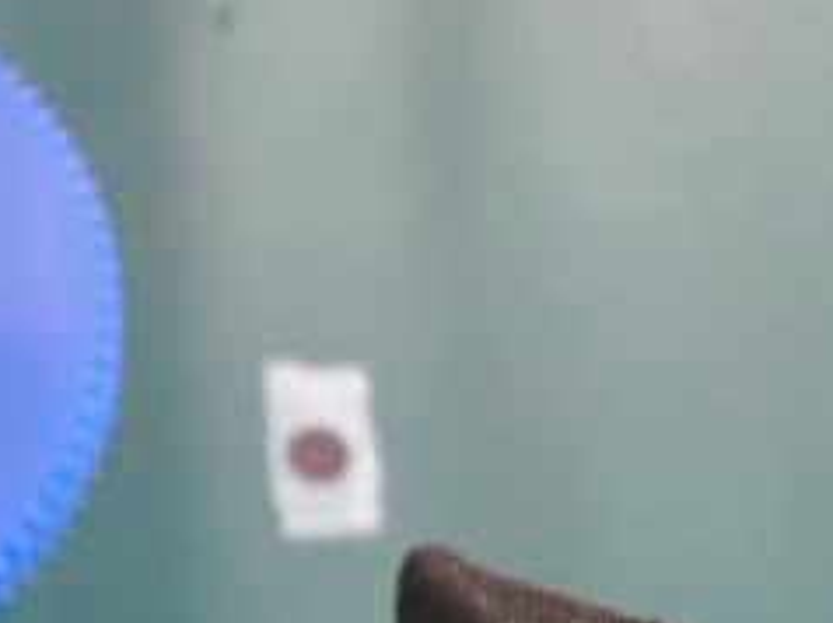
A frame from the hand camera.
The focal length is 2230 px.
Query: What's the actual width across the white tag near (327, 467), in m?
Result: approx. 0.02 m
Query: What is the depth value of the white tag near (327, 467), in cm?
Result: approx. 38 cm
